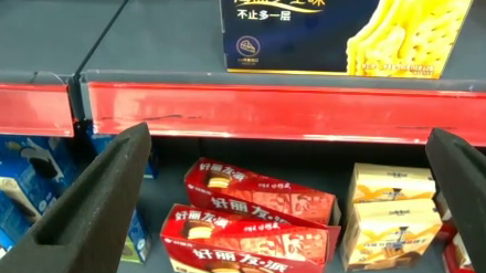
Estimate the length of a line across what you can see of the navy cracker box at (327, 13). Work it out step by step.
Physical size ~ 15.8 cm
Endpoints: (222, 13), (466, 13)
Apparent size = 466 - 222 = 244 px
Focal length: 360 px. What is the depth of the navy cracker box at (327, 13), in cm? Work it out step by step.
Depth = focal length * physical size / apparent size = 360 * 15.8 / 244 = 23.3 cm
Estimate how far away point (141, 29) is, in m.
0.33
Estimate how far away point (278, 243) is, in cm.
51.7
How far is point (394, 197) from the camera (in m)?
0.54
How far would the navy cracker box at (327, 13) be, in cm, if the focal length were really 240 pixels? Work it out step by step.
Depth = focal length * physical size / apparent size = 240 * 15.8 / 244 = 15.5 cm
